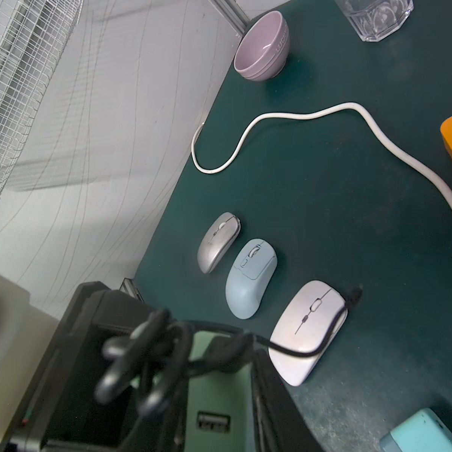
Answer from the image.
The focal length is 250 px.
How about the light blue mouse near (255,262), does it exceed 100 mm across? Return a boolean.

False

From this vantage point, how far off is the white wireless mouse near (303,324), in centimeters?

28.4

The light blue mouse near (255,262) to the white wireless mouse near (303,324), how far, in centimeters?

9.7

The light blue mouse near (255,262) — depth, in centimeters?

35.3

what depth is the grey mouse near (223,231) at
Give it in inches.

17.3

